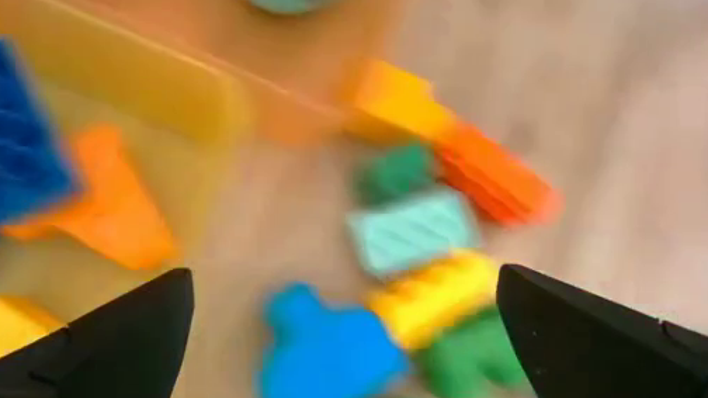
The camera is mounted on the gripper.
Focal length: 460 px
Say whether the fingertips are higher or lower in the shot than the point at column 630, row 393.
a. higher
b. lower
a.
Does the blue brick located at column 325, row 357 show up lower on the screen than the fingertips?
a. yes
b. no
a.
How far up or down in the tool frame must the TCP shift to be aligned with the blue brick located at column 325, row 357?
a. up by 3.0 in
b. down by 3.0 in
b.
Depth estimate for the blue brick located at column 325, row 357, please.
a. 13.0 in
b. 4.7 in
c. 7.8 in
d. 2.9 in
c.
